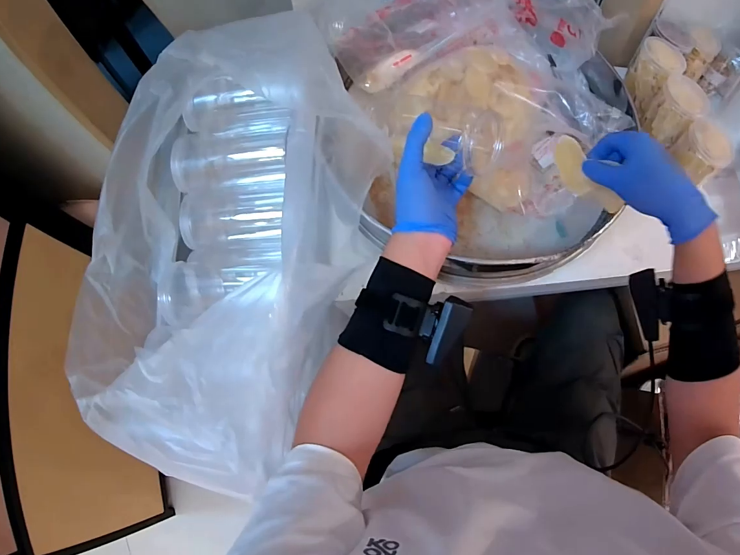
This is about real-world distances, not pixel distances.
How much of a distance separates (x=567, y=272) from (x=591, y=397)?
188 mm

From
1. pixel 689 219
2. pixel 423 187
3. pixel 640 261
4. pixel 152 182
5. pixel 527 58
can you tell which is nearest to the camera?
pixel 689 219

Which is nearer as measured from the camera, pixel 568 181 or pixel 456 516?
pixel 456 516

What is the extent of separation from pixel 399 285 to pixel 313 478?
7.87 inches

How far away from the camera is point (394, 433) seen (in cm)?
54.5

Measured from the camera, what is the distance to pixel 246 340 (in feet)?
1.115

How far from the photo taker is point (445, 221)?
0.380 m

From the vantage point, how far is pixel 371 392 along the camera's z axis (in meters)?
0.364

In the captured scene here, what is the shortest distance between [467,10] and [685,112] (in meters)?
0.349

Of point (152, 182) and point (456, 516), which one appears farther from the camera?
point (152, 182)

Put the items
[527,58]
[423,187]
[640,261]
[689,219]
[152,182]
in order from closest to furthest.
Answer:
[689,219] < [423,187] < [152,182] < [640,261] < [527,58]

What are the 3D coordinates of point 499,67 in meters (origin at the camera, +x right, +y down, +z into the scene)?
(0.168, -0.286, 0.465)

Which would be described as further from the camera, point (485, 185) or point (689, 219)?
point (485, 185)

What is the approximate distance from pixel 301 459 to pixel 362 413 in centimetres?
7.3

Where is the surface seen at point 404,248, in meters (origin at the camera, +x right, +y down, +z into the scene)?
(0.033, -0.028, 0.375)

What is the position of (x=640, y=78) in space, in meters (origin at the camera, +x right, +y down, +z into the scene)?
(0.387, -0.294, 0.427)

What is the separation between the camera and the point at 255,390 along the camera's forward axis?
336 millimetres

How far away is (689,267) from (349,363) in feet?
1.052

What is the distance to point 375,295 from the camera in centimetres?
38.9

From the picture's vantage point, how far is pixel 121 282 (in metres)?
0.417

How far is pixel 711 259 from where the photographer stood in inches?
9.50

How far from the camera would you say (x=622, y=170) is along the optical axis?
31.8 centimetres

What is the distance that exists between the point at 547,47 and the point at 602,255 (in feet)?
1.226
